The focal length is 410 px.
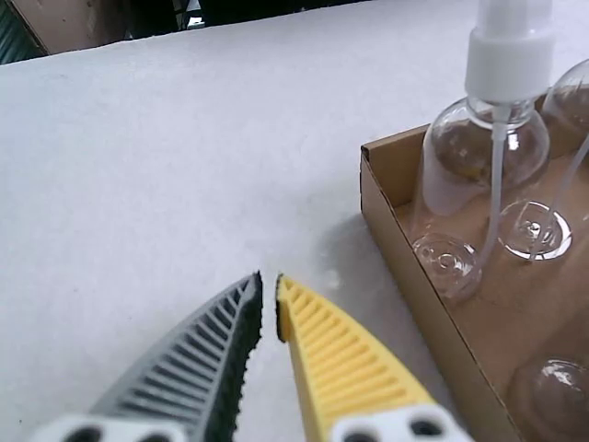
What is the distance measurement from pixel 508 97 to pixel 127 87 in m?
0.317

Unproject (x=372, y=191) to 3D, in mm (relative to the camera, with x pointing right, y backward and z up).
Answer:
(38, -205, 15)

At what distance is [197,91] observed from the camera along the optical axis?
33.8cm

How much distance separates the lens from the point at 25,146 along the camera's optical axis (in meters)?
0.320

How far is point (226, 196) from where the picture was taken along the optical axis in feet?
0.865

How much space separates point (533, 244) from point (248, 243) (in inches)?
6.08

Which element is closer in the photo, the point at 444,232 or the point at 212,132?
the point at 444,232

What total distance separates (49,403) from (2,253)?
0.110 metres

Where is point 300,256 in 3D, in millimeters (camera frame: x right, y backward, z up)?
(3, -230, -19)

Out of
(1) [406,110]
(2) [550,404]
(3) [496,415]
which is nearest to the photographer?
(3) [496,415]

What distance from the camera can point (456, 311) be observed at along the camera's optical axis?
20.7 centimetres

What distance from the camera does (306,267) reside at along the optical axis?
0.741 ft

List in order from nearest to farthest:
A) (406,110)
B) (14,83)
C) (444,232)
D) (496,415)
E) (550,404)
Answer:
1. (496,415)
2. (550,404)
3. (444,232)
4. (406,110)
5. (14,83)

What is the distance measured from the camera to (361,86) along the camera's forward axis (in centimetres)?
31.8

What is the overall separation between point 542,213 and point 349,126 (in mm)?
132

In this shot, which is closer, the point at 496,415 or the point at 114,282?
the point at 496,415

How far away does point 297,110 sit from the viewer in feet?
1.015

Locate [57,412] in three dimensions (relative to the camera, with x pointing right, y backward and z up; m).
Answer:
(-0.110, -0.192, -0.088)

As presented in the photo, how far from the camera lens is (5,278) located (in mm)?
243

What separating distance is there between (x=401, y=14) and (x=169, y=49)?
0.214m

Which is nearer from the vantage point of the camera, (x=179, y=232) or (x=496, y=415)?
(x=496, y=415)

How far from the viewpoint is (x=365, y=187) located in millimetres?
215

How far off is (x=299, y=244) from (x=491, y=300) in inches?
4.07
